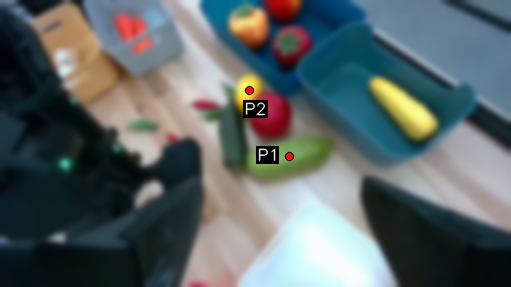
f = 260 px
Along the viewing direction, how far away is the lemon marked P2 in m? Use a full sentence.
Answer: Measured from the camera, the lemon marked P2 is 0.414 m away.
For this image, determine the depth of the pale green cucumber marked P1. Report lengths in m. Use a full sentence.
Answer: In this image, the depth of the pale green cucumber marked P1 is roughly 0.360 m.
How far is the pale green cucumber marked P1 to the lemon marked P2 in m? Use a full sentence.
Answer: A straight line from the pale green cucumber marked P1 to the lemon marked P2 would be 0.128 m long.
